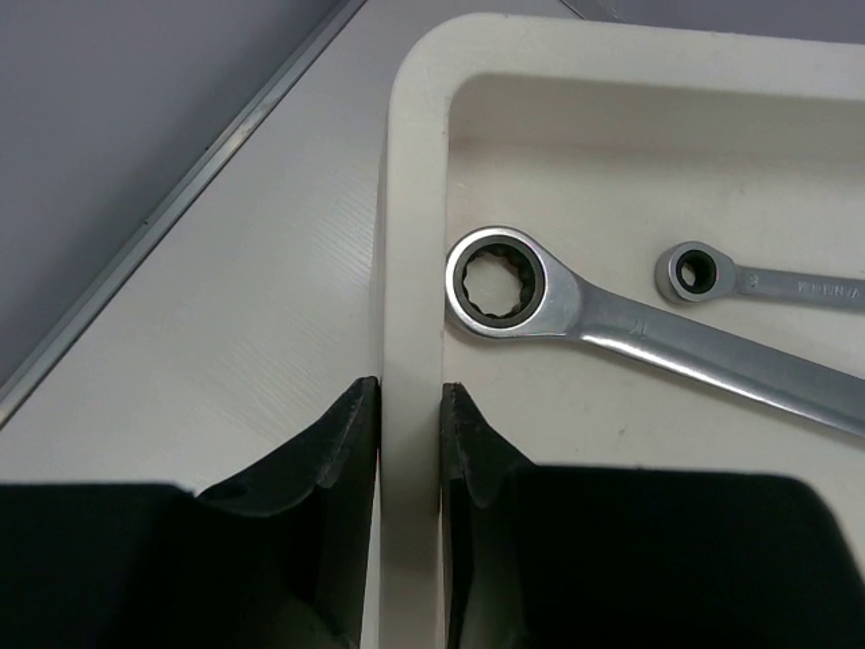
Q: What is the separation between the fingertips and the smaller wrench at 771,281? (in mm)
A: about 112 mm
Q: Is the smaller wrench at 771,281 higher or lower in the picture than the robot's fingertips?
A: higher
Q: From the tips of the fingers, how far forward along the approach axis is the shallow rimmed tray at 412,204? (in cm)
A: about 1.8 cm
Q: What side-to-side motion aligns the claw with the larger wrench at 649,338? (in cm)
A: 6.8 cm right
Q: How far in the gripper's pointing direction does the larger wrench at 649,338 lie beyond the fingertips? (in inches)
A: about 0.4 in
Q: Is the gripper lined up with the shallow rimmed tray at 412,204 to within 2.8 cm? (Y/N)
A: N
